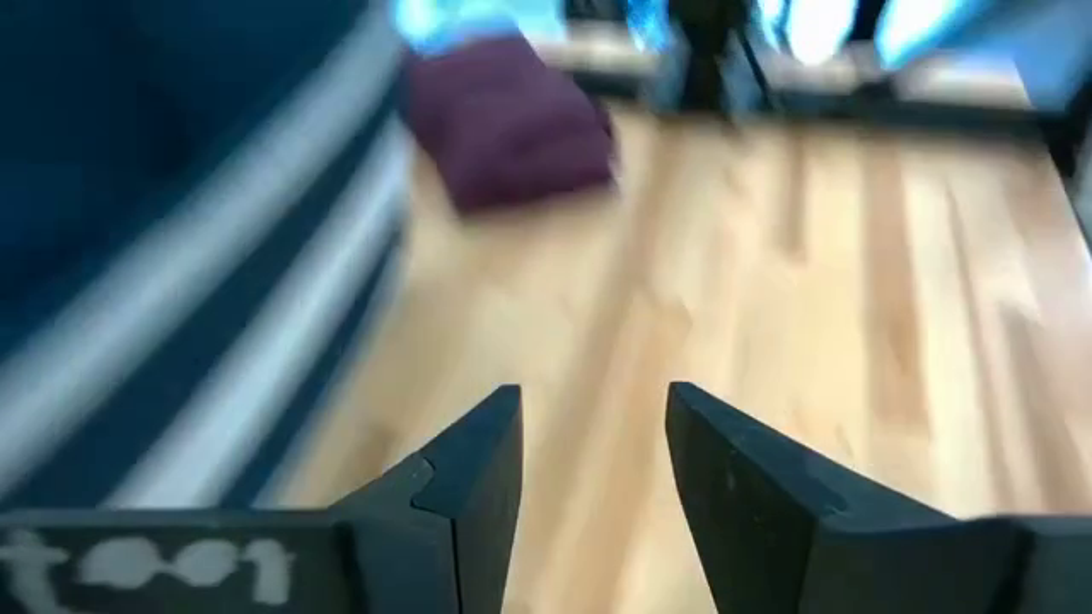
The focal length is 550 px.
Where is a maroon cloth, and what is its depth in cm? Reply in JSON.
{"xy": [509, 128], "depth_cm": 53.4}
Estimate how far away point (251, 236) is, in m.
0.237
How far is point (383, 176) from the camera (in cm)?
37.6
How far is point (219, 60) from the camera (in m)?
0.416
